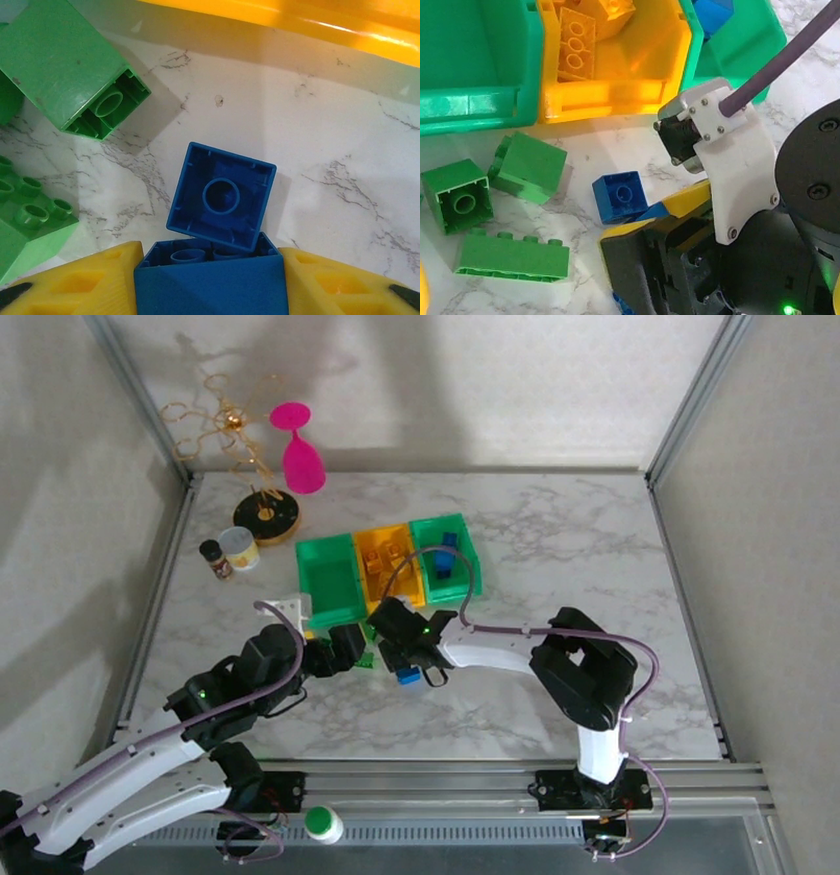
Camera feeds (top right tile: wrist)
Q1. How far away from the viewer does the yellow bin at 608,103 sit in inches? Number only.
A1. 12.0

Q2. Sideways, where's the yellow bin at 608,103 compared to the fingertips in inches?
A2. left: 0.7

